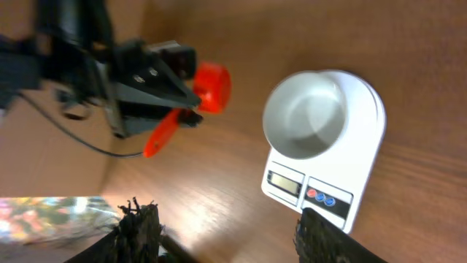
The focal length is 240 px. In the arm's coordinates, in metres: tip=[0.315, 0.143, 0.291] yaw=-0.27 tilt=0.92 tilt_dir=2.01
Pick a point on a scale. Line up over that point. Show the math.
Scale: at (318, 182)
Where the gripper would land: (376, 194)
Offset right in the image ~ -0.071 m
Offset up in the image ~ 0.017 m
Image right, in the arm's axes = (cos(yaw), sin(yaw)) = (cos(-0.27), sin(-0.27)) = (0.964, -0.267)
Image up, in the arm's axes = (-sin(yaw), cos(yaw)) = (0.267, 0.964)
Move = offset right * image right + offset up * image up = -0.071 * (0.964, -0.267) + 0.017 * (0.267, 0.964) = (-0.064, 0.035) m
Target = tip + move = (0.315, 0.143) + (-0.064, 0.035) = (0.251, 0.178) m
Distance to move = sqrt((-0.064)**2 + 0.035**2) = 0.073 m
Lined up already (within 0.02 m)? 0.073 >= 0.02, so no
